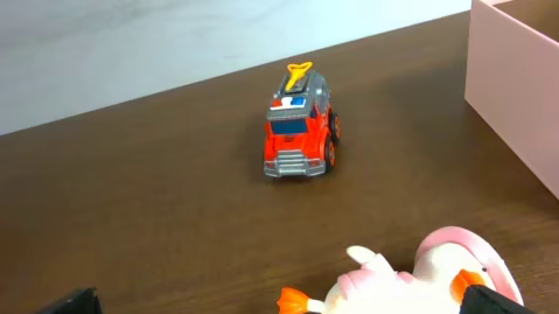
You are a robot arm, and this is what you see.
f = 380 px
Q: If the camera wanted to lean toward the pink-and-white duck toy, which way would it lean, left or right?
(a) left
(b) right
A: b
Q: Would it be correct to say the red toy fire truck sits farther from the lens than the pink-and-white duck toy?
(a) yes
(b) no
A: a
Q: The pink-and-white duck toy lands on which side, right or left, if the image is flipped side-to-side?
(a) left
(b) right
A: a
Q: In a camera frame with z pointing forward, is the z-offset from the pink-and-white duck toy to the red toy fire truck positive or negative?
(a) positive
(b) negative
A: a
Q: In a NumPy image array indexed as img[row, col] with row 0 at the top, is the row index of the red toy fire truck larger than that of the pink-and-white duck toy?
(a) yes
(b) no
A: b
